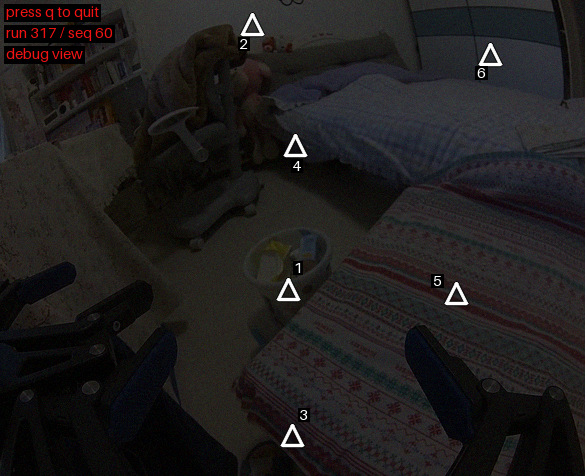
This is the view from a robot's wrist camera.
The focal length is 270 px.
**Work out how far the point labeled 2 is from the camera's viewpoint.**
1.468 m

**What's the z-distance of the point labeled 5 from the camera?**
0.343 m

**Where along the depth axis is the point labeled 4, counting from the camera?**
1.450 m

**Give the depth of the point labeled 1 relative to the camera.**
0.476 m

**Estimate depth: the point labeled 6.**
1.455 m

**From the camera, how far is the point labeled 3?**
0.274 m

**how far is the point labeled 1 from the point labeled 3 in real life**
0.255 m

